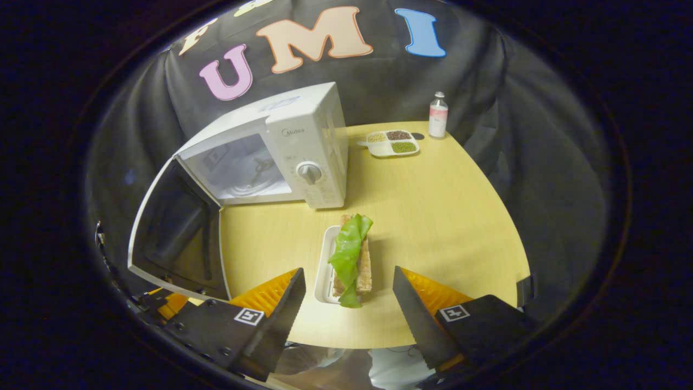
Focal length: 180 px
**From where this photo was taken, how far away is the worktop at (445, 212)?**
0.325 m

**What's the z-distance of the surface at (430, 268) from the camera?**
0.254 m

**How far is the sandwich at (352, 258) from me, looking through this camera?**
0.155 m

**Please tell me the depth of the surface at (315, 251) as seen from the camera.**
0.324 m

